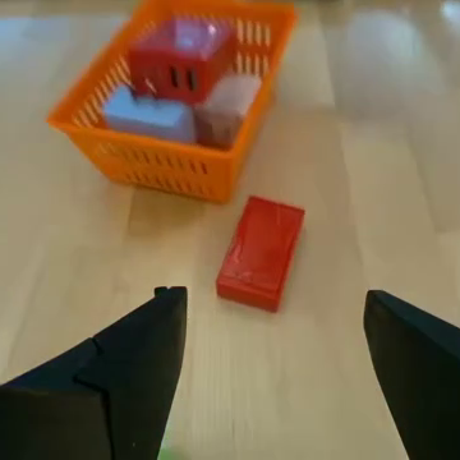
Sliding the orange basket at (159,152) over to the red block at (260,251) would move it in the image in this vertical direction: down.
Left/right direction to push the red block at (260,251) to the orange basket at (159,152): left.
